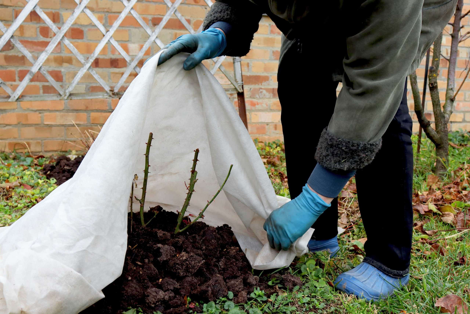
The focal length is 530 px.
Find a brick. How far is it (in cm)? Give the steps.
Position in the image: (40, 76)
Endpoints: (18, 75), (63, 77)
Size in the image = √((63 − 18)² + (77 − 75)²) = 45 px
Physical size ≈ 26.6 cm
Depth = focal length × physical size / size in the image = 530 × 26.6 / 45 = 313.3 cm
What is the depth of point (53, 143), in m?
3.242
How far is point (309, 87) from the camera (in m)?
1.753
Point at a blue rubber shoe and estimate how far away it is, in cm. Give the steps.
Position in the image: (369, 283)
Endpoints: (335, 280), (407, 283)
Size in the image = √((407 − 335)² + (283 − 280)²) = 72 px
Physical size ≈ 22.0 cm
Depth = focal length × physical size / size in the image = 530 × 22.0 / 72 = 161.9 cm
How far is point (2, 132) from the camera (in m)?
3.138
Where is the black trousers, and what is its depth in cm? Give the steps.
Position in the image: (370, 180)
Endpoints: (285, 55), (407, 270)
Size in the image = √((407 − 285)² + (270 − 55)²) = 247 px
Physical size ≈ 77.3 cm
Depth = focal length × physical size / size in the image = 530 × 77.3 / 247 = 165.9 cm
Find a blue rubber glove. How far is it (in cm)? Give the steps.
Position in the image: (294, 218)
Endpoints: (269, 242), (319, 196)
Size in the image = √((319 − 269)² + (242 − 196)²) = 68 px
Physical size ≈ 20.0 cm
Depth = focal length × physical size / size in the image = 530 × 20.0 / 68 = 155.9 cm
